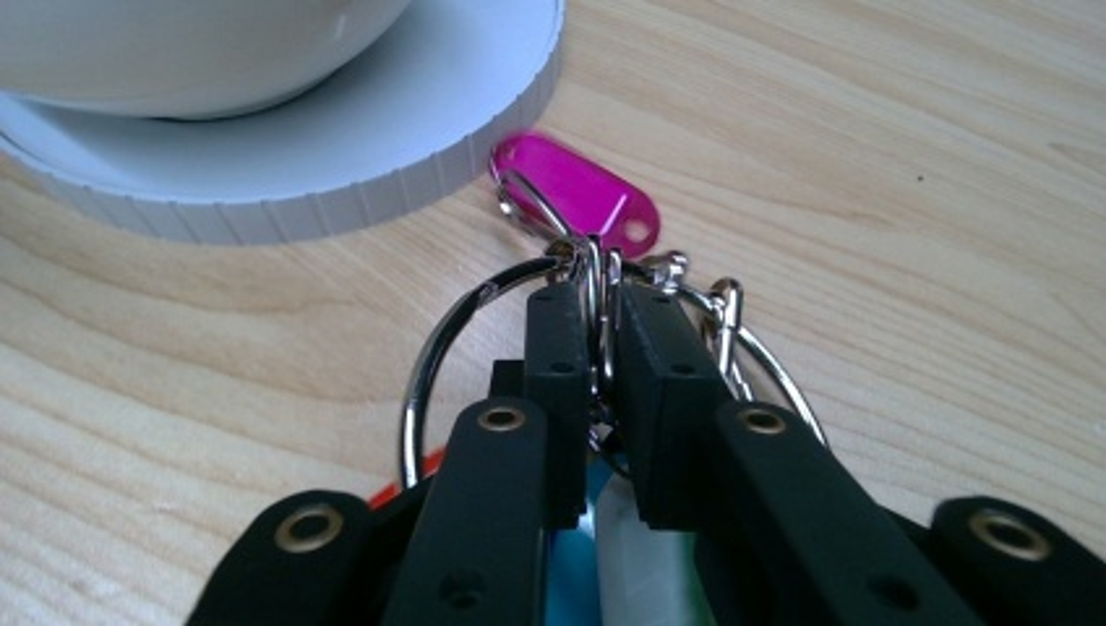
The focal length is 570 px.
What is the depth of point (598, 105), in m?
0.172
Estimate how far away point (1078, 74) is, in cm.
19.9
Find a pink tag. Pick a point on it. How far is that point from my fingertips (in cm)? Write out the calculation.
Where the fingertips would meet: at (596, 345), depth ≈ 11.2 cm
Pink tag: at (603, 207), depth ≈ 13.7 cm
Forward = object depth − fingertip depth = 13.7 − 11.2 = 2.5 cm
Right of the fingertips ≈ 0.4 cm
Down from the fingertips ≈ -3.2 cm
Total distance = √(forward² + right² + down²) = √(2.5² + 0.4² + (-3.2)²) = 4.1 cm
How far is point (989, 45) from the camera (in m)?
0.203
